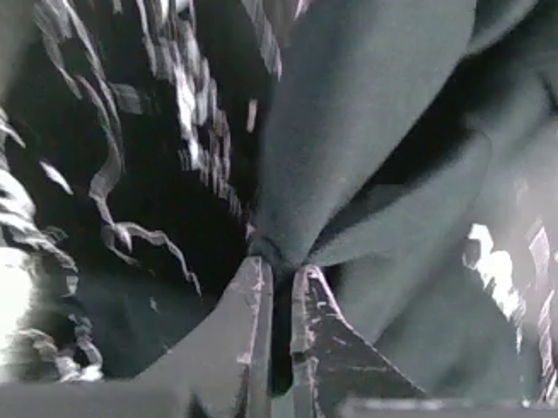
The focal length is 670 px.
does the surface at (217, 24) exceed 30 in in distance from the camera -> no
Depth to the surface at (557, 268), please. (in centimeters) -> It's roughly 51.4 cm from the lens.
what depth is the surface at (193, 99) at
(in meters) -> Roughly 0.339 m from the viewpoint.
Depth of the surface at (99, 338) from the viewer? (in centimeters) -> Roughly 32.7 cm.
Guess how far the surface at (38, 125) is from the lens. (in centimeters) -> I'd estimate 30.1 cm.
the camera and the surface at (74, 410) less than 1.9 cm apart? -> no
